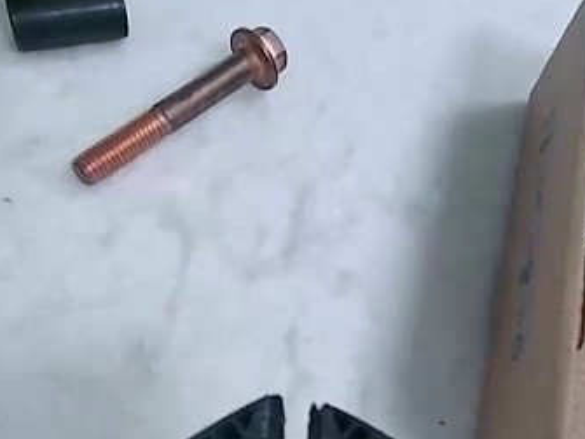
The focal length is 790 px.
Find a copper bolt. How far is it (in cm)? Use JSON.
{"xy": [257, 58], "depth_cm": 26.1}
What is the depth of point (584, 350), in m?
0.244
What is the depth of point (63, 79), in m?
0.257
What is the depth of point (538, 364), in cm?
19.2
